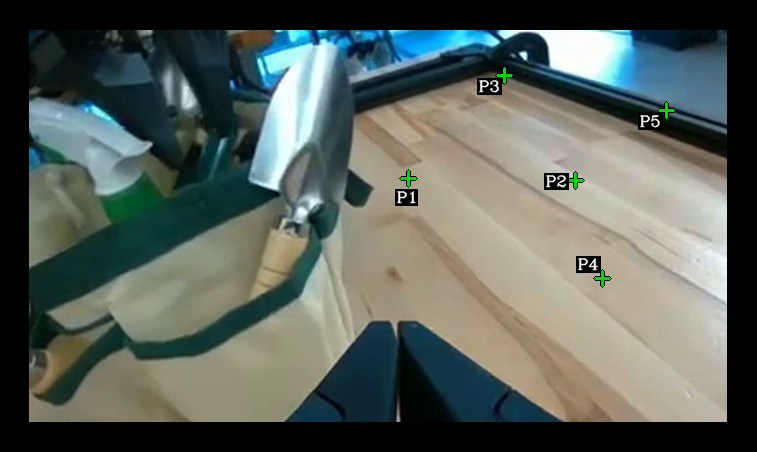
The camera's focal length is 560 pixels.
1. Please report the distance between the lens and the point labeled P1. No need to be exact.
53 centimeters
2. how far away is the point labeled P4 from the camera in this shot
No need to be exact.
35 centimeters
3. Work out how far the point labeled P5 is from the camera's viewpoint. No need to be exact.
51 centimeters
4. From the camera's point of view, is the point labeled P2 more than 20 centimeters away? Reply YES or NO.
YES
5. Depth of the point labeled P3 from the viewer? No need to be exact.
74 centimeters
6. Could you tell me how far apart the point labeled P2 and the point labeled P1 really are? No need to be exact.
15 centimeters
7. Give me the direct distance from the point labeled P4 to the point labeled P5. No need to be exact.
24 centimeters
